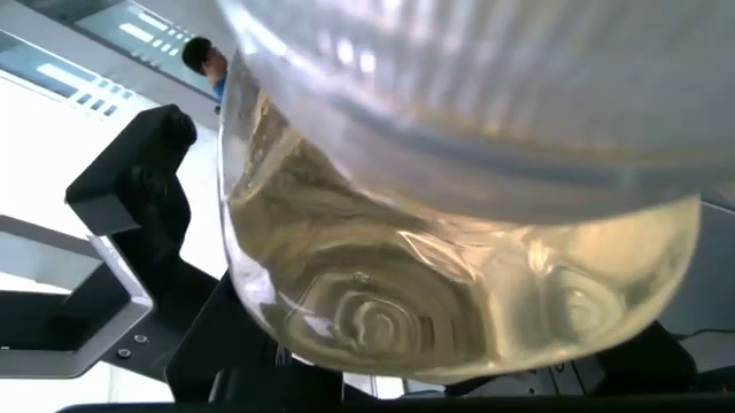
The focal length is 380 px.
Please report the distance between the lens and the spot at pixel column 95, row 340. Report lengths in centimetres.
30.2
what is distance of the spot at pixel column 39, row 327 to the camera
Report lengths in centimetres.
30.9
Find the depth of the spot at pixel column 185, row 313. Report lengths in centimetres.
30.1
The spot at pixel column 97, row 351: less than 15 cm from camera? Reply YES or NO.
NO
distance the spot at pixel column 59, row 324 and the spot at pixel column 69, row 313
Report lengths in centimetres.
1.0
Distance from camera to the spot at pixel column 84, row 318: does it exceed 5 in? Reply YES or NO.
YES
